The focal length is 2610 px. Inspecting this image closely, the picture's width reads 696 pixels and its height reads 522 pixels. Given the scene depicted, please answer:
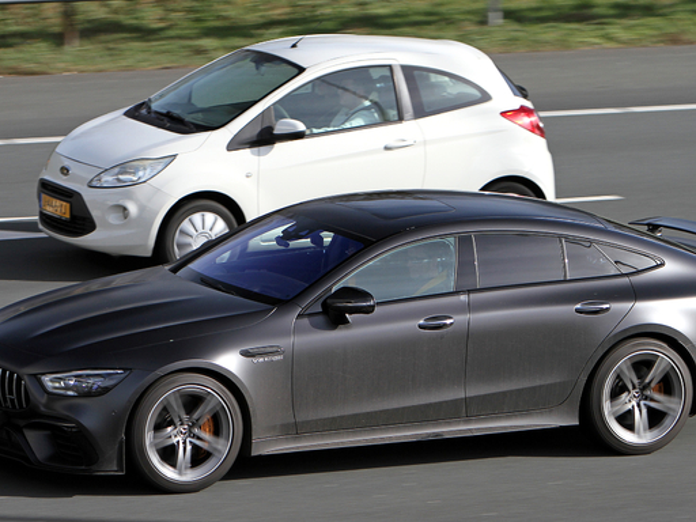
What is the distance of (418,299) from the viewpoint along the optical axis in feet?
43.2

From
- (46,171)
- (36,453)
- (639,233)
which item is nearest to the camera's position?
(36,453)

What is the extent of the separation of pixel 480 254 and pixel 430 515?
1983 millimetres

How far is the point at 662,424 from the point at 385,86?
25.8 feet

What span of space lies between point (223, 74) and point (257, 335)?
9.61 metres

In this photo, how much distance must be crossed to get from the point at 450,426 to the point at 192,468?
1572 millimetres

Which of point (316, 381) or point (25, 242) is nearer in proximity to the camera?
point (316, 381)

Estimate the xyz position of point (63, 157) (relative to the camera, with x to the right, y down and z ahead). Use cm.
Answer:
(-227, -83, 2078)

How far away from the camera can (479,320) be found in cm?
1320

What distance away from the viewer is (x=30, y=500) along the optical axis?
39.7 feet

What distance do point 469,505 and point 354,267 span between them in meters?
1.46

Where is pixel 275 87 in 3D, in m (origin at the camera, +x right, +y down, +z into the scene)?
(-0.58, -1.38, 20.80)

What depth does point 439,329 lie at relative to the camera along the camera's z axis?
13.1m

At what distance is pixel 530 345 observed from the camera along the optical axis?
13.4 metres

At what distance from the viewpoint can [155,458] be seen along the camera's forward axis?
1217cm

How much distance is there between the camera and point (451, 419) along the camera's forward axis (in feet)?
43.5

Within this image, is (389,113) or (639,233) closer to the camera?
(639,233)

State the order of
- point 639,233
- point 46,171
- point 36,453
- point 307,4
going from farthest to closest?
point 307,4 > point 46,171 > point 639,233 > point 36,453

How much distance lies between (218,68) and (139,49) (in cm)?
1446

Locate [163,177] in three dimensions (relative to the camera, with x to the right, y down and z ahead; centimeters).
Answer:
(-139, -63, 1972)

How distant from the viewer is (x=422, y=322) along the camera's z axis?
42.7 feet

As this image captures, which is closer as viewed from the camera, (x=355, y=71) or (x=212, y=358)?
(x=212, y=358)

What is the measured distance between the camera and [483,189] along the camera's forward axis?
846 inches
